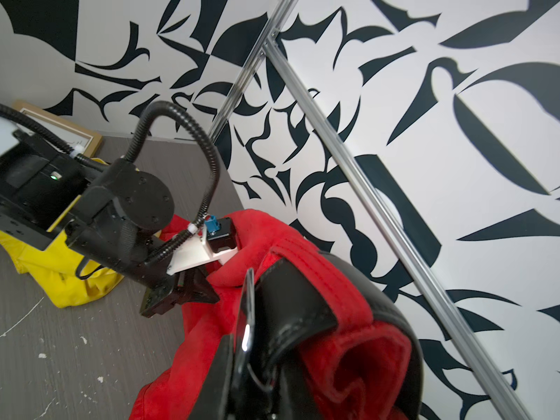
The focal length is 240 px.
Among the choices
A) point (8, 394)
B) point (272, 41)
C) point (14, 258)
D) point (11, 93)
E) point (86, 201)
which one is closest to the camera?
point (86, 201)

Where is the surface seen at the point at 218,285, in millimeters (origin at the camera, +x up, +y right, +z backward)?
(-97, -86, -317)

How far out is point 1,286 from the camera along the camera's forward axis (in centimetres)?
37.6

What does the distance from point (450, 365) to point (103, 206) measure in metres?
0.686

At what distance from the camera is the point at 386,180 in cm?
58.3

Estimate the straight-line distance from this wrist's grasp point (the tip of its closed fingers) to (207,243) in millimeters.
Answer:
203

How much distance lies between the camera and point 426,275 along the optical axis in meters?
0.523

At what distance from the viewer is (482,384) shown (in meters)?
0.493

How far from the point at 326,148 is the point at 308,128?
85mm

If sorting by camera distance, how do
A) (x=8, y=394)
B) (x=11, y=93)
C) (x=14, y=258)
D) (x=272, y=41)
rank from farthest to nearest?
1. (x=272, y=41)
2. (x=11, y=93)
3. (x=14, y=258)
4. (x=8, y=394)

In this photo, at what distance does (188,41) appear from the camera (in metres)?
0.610

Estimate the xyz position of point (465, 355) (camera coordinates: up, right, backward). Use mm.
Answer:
(-263, 355, -490)

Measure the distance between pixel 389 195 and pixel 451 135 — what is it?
0.510 ft

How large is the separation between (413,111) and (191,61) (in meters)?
0.587

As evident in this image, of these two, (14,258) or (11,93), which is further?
(11,93)

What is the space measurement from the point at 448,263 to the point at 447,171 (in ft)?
0.569

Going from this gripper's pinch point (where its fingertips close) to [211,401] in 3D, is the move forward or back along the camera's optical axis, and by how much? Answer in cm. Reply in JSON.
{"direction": "back", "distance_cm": 3.9}

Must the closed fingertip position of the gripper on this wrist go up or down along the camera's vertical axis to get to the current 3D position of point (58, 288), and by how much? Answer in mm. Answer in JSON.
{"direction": "down", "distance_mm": 83}

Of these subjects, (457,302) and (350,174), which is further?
(350,174)

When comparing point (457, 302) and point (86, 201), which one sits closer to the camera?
point (86, 201)

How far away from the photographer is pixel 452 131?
0.489m

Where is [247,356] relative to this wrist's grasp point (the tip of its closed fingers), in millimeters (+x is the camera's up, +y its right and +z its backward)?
(11, -1, 27)

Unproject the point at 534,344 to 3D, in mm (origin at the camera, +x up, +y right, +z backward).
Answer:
(-213, 428, -442)

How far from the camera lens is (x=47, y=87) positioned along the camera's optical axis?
523 millimetres

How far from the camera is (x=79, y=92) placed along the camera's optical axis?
0.567 meters

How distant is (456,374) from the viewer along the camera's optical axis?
0.524 metres

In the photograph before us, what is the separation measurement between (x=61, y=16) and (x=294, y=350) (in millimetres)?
718
